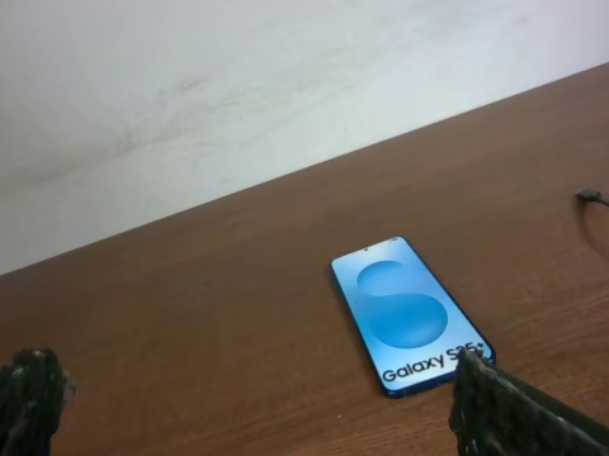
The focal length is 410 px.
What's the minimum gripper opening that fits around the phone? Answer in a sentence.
The true width of the phone is 7.4 cm.
